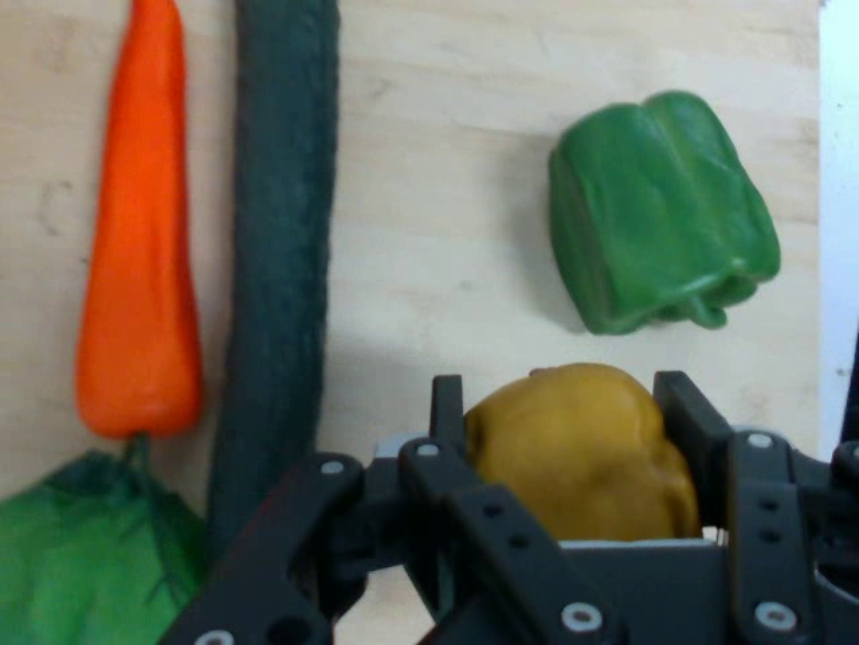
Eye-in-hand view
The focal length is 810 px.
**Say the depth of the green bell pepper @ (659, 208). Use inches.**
10.9

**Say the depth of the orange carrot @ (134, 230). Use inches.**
11.1

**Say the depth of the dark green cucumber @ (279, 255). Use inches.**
10.9

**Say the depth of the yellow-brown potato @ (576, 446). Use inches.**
6.5

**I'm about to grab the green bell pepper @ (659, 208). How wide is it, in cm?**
7.6

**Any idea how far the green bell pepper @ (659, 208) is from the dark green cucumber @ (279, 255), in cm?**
13.0

